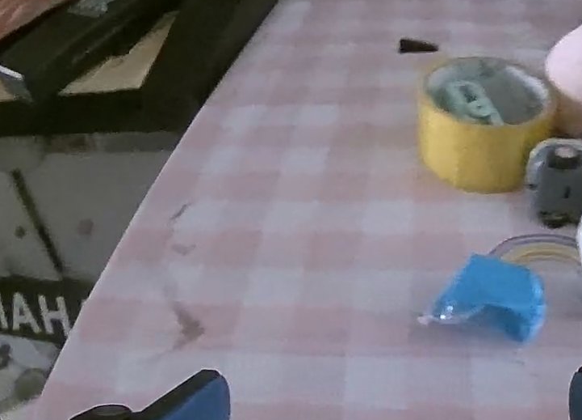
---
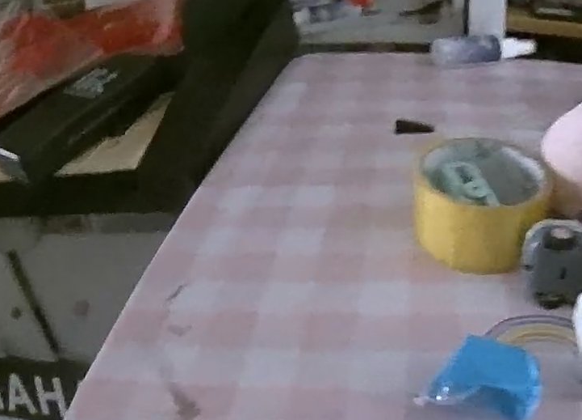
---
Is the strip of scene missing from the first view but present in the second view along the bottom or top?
top
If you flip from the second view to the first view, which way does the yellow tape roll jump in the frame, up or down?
up
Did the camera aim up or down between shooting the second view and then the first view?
down
